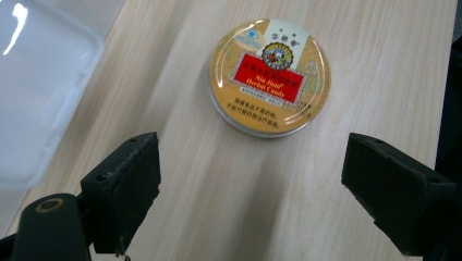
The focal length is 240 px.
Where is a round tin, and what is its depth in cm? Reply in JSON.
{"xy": [270, 71], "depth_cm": 13.5}
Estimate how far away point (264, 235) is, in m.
0.140
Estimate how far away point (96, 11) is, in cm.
16.6
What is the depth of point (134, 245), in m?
0.136
